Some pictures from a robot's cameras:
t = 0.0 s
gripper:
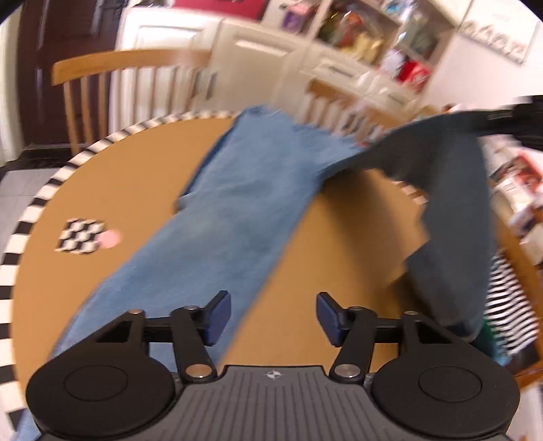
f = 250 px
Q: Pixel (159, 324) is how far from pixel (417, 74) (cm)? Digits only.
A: 179.7
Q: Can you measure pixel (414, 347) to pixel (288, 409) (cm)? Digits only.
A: 4.4
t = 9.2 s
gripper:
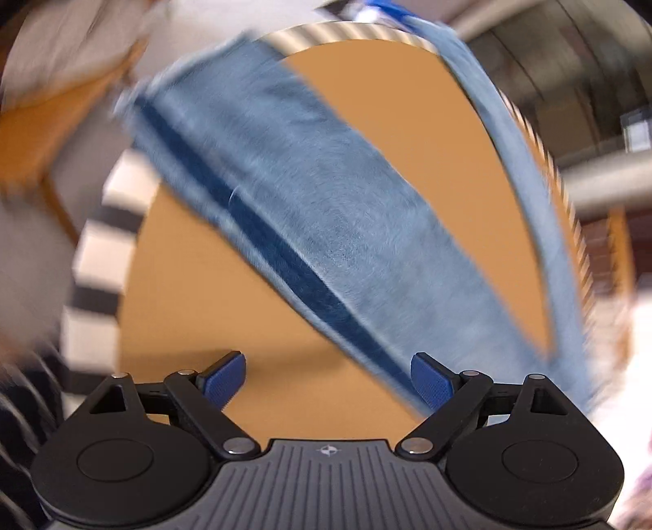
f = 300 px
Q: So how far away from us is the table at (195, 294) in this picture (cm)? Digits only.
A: 15.2
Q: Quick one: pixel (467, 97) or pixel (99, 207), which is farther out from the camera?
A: pixel (467, 97)
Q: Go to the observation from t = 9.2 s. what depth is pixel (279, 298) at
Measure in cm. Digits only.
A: 17.4
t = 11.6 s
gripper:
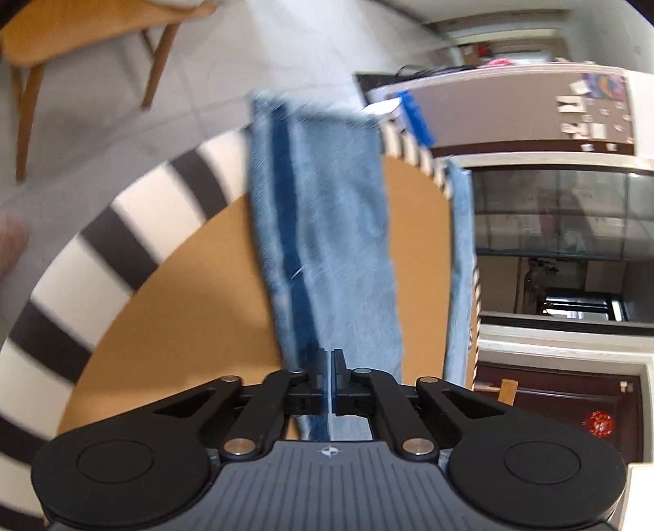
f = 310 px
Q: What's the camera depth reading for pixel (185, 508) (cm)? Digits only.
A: 3.8
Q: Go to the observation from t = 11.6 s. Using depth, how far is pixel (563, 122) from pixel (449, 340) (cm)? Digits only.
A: 173.7
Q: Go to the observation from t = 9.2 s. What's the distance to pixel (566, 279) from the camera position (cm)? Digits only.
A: 37.8
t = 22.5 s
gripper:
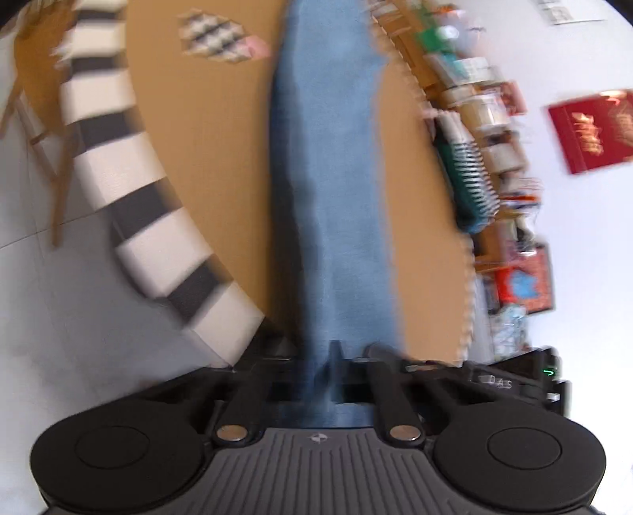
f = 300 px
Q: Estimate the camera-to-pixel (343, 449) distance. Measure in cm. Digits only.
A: 5.5
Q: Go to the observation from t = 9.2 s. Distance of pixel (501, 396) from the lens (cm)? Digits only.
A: 8.0
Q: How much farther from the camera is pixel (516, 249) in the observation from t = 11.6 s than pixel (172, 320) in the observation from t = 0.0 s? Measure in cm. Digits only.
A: 186.8
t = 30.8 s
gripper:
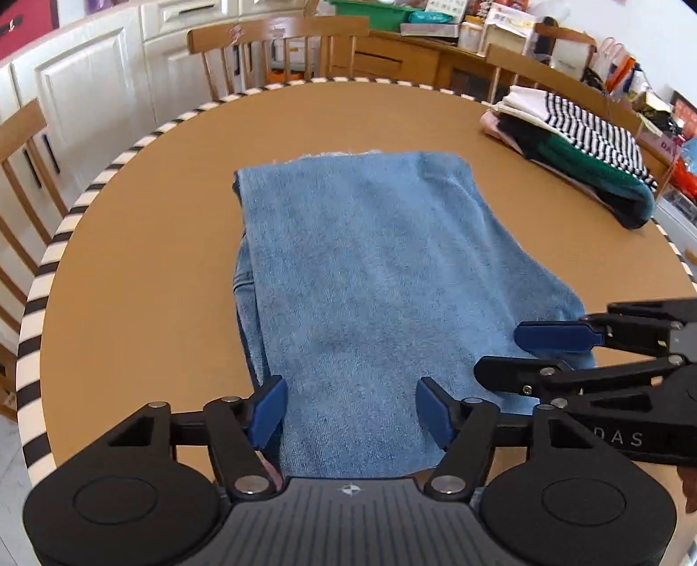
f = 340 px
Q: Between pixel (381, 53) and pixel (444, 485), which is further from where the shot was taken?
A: pixel (381, 53)
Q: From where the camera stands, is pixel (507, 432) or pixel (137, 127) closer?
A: pixel (507, 432)
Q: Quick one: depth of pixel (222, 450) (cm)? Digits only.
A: 6.8
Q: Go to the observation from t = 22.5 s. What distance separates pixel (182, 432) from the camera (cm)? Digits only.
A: 5.5
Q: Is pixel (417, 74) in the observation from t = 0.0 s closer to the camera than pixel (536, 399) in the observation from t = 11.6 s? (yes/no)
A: yes
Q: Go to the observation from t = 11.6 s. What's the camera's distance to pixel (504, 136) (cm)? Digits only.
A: 144.3
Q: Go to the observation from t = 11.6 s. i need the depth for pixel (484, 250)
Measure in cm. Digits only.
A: 207.1
